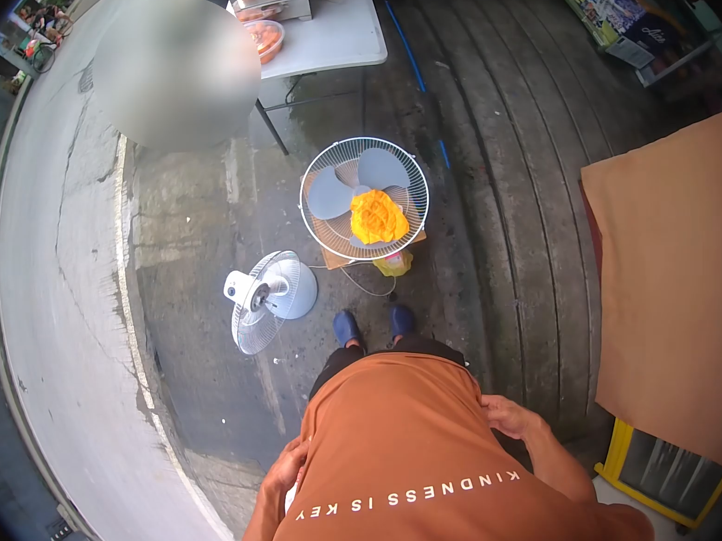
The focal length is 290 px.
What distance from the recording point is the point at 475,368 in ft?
4.51

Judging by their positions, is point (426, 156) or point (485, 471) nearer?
point (485, 471)

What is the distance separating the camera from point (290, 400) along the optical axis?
1408 mm

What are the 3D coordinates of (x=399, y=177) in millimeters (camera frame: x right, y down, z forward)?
(131, -320, 942)

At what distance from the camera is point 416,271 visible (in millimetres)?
1430

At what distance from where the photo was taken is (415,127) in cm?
141.9

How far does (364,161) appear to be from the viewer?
0.92 meters

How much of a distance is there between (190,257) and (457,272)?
1523mm

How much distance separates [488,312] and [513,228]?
0.45 m

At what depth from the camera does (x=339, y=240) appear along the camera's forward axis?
3.077 ft

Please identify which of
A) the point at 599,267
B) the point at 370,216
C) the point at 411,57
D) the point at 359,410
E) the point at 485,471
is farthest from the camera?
the point at 411,57

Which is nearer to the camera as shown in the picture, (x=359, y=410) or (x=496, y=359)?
(x=359, y=410)

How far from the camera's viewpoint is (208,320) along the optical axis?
4.847ft

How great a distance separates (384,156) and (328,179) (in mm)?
212

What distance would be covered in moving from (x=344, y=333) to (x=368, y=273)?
317 mm

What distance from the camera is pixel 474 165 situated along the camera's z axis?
1.34 metres

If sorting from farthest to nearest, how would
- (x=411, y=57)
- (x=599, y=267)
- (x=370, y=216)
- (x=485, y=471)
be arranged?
(x=411, y=57) > (x=599, y=267) > (x=370, y=216) > (x=485, y=471)

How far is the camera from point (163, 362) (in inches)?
60.23

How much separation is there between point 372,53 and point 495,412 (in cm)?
100.2

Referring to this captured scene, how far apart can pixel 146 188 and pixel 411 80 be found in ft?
6.29

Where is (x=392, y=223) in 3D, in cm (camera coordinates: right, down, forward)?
(10.2, -15.4, 92.3)

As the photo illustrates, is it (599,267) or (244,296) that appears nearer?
(244,296)

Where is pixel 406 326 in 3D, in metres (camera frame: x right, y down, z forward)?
(0.225, 0.280, 1.389)
